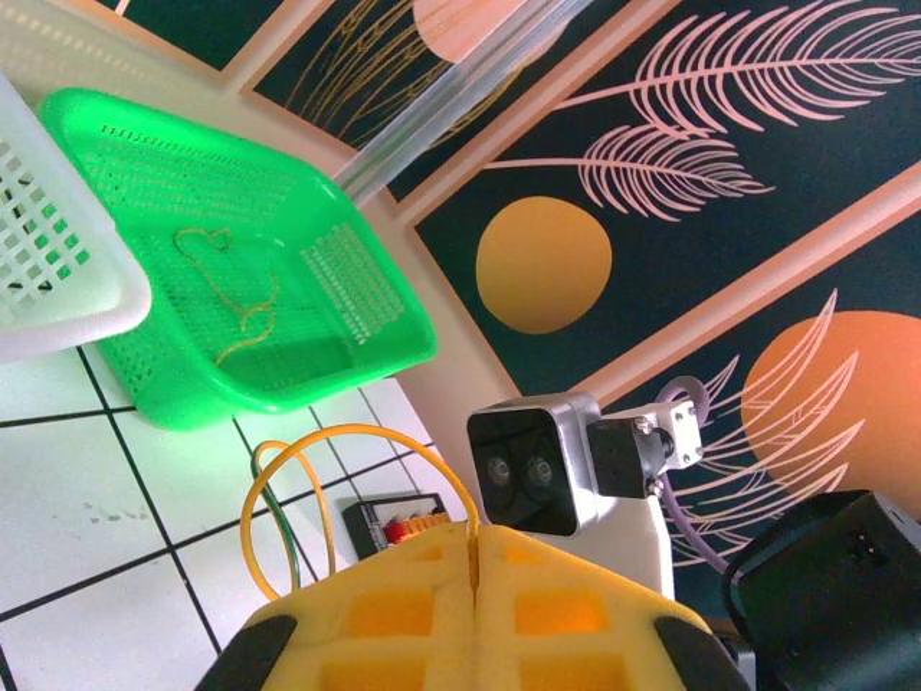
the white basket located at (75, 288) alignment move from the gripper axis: Left by 21.2 centimetres / down by 3.6 centimetres.
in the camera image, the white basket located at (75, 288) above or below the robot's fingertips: Above.
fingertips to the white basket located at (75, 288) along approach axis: 22.2 centimetres.
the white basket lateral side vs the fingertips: Left.
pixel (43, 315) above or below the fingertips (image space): Above.
